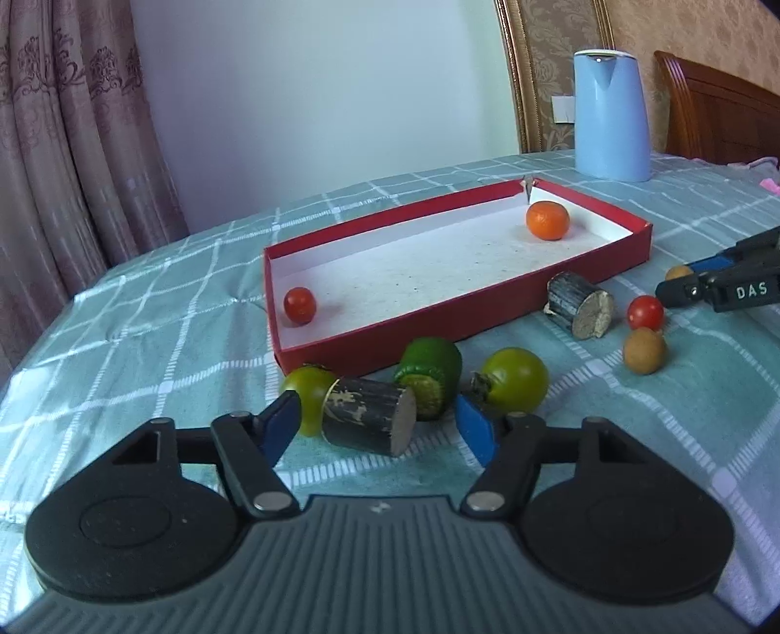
> For a two-finger grasp, how wide is the small red tomato?
Close to 25 mm.
> Which has the lower depth value, the blue kettle or the red tray?
The red tray is closer to the camera.
> The small red tomato is how far from the camera?
Estimated at 259 mm.
> What's the distance to the green cut fruit from the camera position?
The depth is 165 mm.
